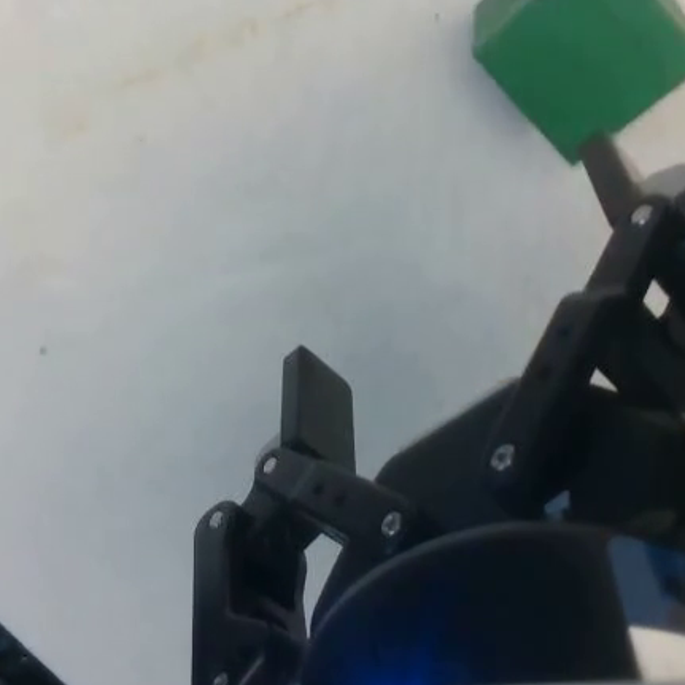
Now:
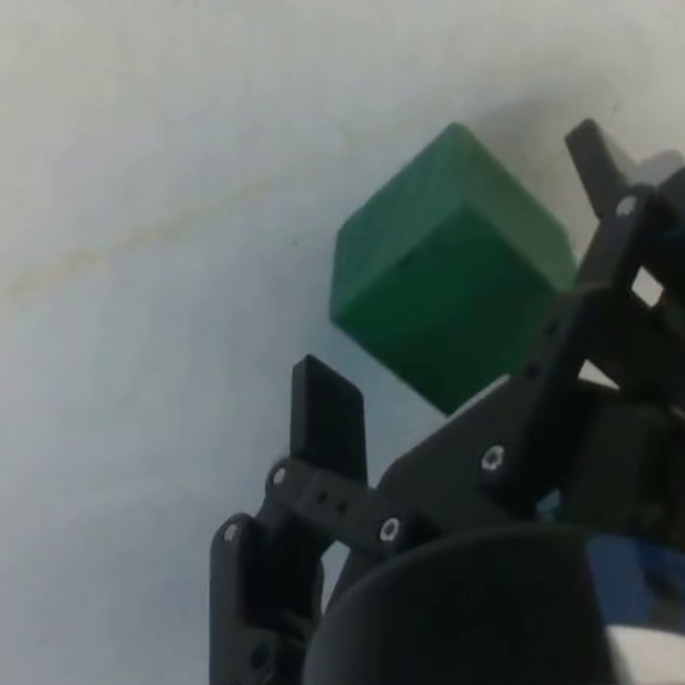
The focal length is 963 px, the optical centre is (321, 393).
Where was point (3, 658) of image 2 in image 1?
[130, 445]
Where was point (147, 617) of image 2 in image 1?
[262, 409]
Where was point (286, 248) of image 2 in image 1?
[431, 25]
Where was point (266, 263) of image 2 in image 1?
[410, 40]
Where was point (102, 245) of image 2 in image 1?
[267, 18]
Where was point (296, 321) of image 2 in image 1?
[431, 102]
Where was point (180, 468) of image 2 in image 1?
[309, 253]
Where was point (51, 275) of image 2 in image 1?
[220, 48]
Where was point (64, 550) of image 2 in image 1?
[197, 334]
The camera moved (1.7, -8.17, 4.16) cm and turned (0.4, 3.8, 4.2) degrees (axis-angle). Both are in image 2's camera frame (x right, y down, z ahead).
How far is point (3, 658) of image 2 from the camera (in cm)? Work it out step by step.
Same point in image 1: (130, 445)
Lens distortion: small
Without the rotation = (130, 445) rotated by (-0.4, -3.8, -4.2) degrees = (67, 469)
Shift in y = 469 - 658 = -189 px
Pixels from centre = 469 - 393 = 76 px
Depth = (focal length × move down - pixels from centre × move ahead) / shift = (963 × (-8.17) - 76 × 4.16) / (-189) = (-7867.71 - 316.16) / (-189) = -8183.87 / (-189) = 43.3 cm
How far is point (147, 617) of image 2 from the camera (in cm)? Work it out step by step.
Same point in image 1: (262, 409)
Lens distortion: small
Without the rotation = (262, 409) rotated by (-0.4, -3.8, -4.2) degrees = (199, 422)
Shift in y = 422 - 617 = -195 px
Pixels from centre = 422 - 393 = 29 px
Depth = (focal length × move down - pixels from centre × move ahead) / shift = (963 × (-8.17) - 29 × 4.16) / (-195) = (-7867.71 - 120.64) / (-195) = -7988.35 / (-195) = 41.0 cm
